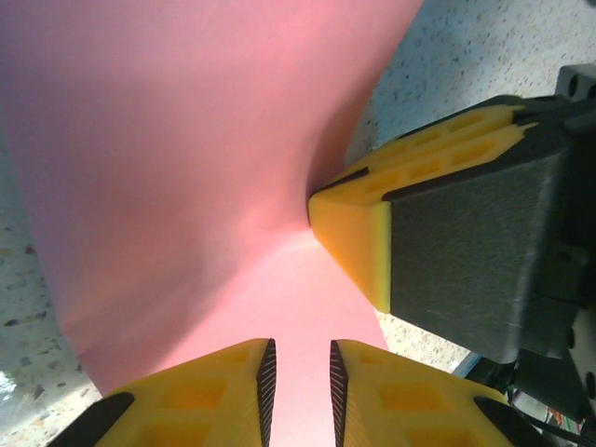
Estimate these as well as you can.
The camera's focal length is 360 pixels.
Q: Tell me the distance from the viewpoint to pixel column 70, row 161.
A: 7.4 cm.
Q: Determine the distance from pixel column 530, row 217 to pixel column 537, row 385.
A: 31.8 cm.
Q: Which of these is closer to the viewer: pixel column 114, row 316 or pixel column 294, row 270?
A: Pixel column 114, row 316.
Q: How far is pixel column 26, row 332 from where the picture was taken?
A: 7.8 cm.
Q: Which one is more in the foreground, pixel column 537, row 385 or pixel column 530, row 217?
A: Pixel column 530, row 217.
